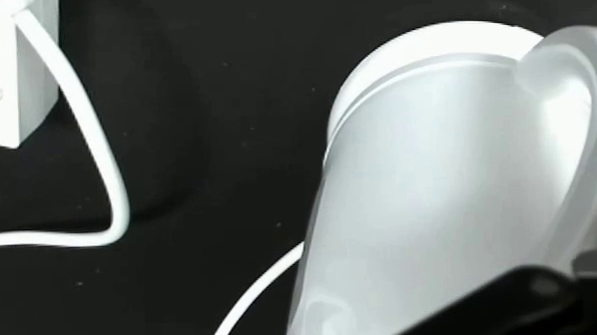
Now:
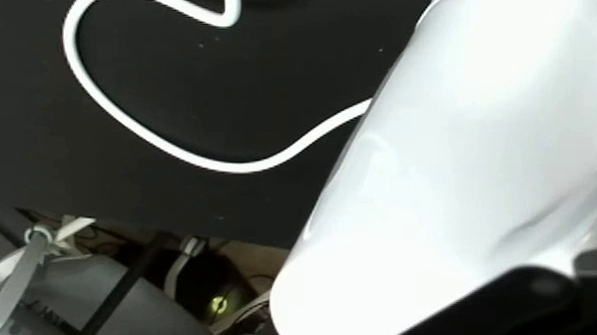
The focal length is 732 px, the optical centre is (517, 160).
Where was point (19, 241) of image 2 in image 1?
out of view
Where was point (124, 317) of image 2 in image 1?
out of view
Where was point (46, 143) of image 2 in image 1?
out of view
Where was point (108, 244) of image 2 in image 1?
out of view
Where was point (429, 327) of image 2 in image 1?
on the gripper
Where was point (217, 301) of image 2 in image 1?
out of view
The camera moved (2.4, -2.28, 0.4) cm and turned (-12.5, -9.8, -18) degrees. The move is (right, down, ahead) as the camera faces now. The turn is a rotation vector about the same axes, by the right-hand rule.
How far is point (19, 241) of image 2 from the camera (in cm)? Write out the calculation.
Match in image 1: out of view, so can't triangulate
Depth ≈ 270.0 cm
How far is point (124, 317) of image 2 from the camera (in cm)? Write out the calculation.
Match in image 1: out of view, so can't triangulate
Depth ≈ 181.6 cm
